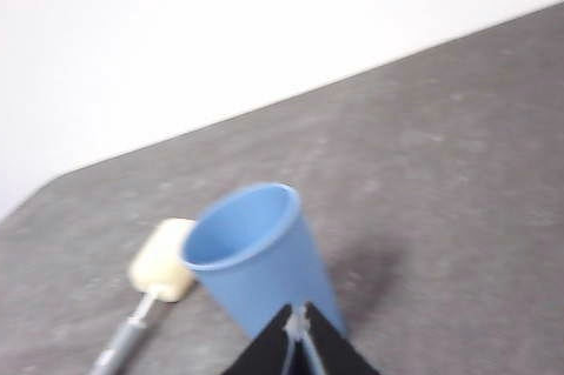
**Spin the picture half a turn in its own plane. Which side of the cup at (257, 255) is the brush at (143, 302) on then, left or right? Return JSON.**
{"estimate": "right"}

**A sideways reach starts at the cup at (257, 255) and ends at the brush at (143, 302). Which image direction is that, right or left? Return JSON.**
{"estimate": "left"}

